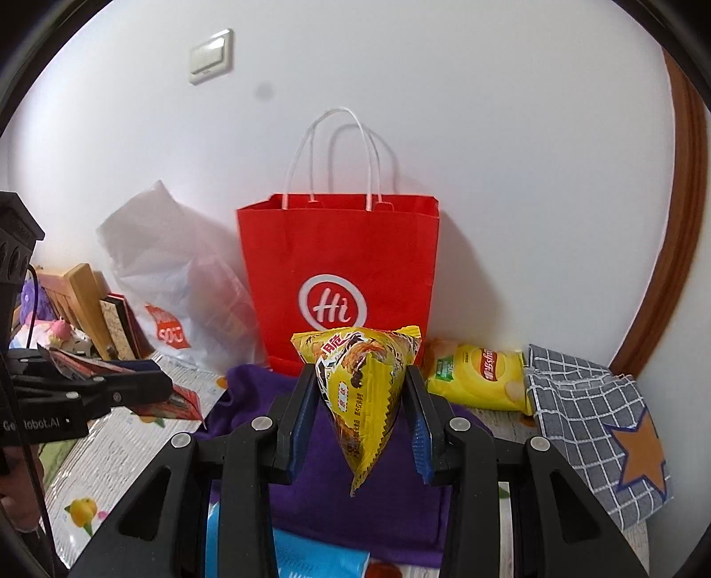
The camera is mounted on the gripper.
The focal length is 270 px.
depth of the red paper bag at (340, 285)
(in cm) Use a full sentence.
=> The scene depth at the red paper bag at (340, 285) is 30.0 centimeters.
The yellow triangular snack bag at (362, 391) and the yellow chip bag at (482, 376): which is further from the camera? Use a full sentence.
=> Of the yellow triangular snack bag at (362, 391) and the yellow chip bag at (482, 376), the one sitting further away is the yellow chip bag.
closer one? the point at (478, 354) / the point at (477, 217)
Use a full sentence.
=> From the camera's viewpoint, the closer of the point at (478, 354) and the point at (477, 217) is the point at (477, 217).
